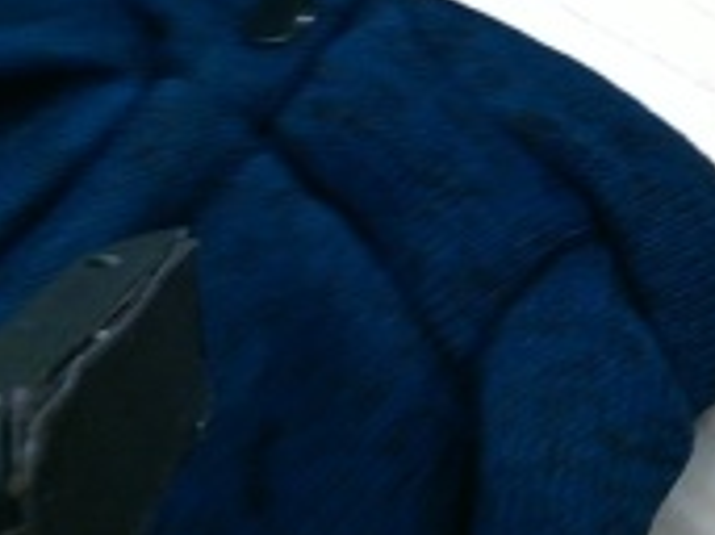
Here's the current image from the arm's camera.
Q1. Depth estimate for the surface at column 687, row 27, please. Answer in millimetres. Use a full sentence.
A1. The surface at column 687, row 27 appears at a camera distance of 151 mm.

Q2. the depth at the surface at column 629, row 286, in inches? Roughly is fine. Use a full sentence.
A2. The z-distance from the camera to the surface at column 629, row 286 is 5 in.

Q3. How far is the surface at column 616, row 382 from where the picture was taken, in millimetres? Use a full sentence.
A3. From where the picture was taken, the surface at column 616, row 382 is about 104 mm away.

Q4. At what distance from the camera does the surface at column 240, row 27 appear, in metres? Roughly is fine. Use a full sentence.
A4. From where the picture was taken, the surface at column 240, row 27 is about 0.14 m away.

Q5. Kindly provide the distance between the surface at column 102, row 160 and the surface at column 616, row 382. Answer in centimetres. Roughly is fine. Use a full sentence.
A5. In the real scene, the surface at column 102, row 160 and the surface at column 616, row 382 are separated by 7 cm, point to point.

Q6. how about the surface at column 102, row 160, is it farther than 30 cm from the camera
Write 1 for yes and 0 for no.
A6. 0

